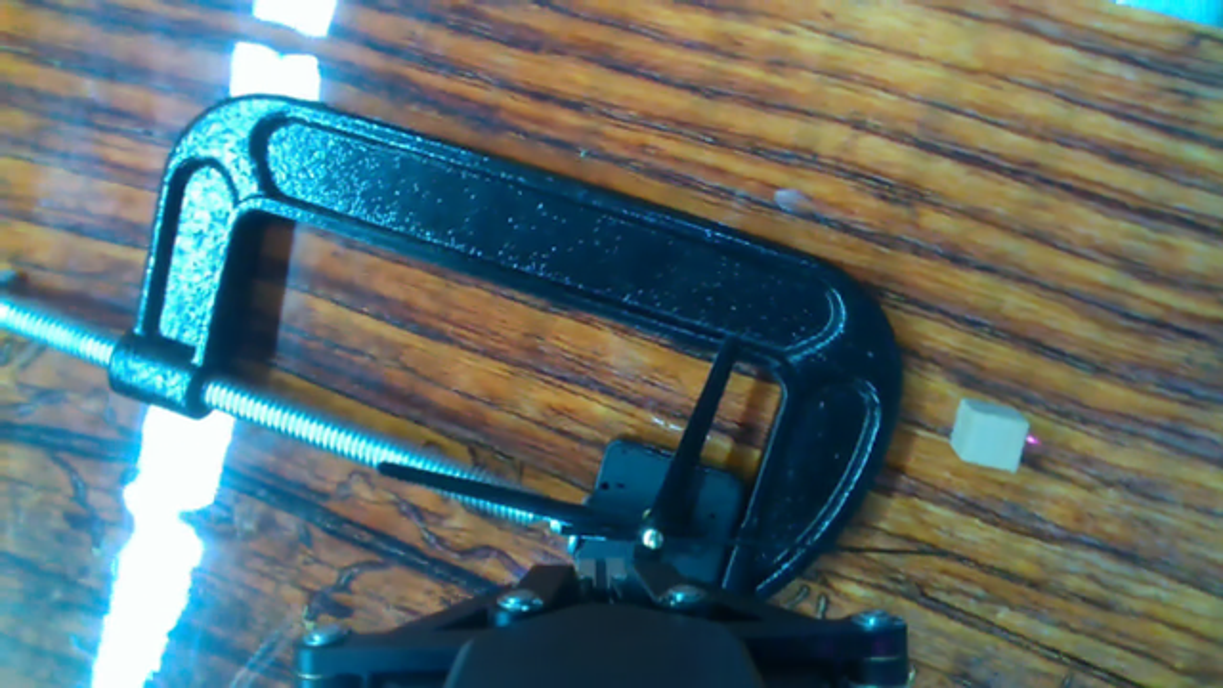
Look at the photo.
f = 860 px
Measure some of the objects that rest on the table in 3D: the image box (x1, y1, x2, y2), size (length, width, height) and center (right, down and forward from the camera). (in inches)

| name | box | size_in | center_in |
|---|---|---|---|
| small beige cube | [950, 399, 1030, 472] | [0.8, 0.8, 0.8] | [5.3, 1.2, 12.2] |
| black metal C-clamp | [92, 97, 902, 596] | [11.6, 5.1, 1.0] | [-1.7, -0.1, 13.0] |

